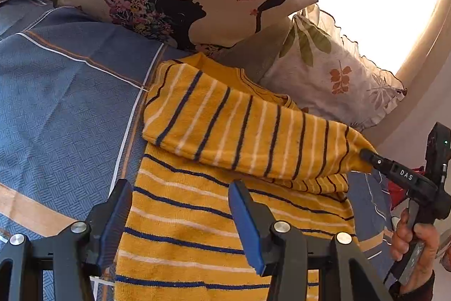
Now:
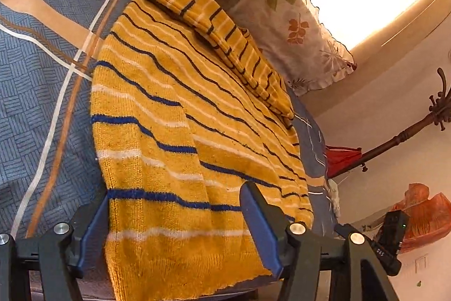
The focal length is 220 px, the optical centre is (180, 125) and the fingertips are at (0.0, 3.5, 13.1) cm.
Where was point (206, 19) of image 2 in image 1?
[229, 150]
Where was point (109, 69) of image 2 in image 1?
[126, 283]
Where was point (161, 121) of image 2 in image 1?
out of view
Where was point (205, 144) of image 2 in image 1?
out of view
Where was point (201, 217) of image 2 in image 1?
out of view
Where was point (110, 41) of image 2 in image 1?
[124, 245]
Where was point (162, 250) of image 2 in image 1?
out of view
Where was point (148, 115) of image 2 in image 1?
out of view
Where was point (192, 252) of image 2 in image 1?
out of view
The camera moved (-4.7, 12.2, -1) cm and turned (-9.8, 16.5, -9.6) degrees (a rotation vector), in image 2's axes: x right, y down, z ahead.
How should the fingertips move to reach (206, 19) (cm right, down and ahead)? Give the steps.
Same point in image 1: (229, 150)
Lens distortion: too large to triangulate
Depth ≈ 27.8 cm
Right of the camera ≈ 3.6 cm
Down from the camera ≈ -14.6 cm
From the fingertips = (right, down, depth) - fingertips = (3.6, -14.6, 27.8) - (0.0, 3.5, 13.1) = (3.6, -18.1, 14.7) cm
Between the fingers? no
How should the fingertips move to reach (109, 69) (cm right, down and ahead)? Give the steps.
Same point in image 1: (126, 283)
Lens distortion: too large to triangulate
Depth ≈ 14.1 cm
Right of the camera ≈ -4.9 cm
Down from the camera ≈ -3.8 cm
From the fingertips = (right, down, depth) - fingertips = (-4.9, -3.8, 14.1) - (0.0, 3.5, 13.1) = (-4.9, -7.3, 1.0) cm
Between the fingers? no
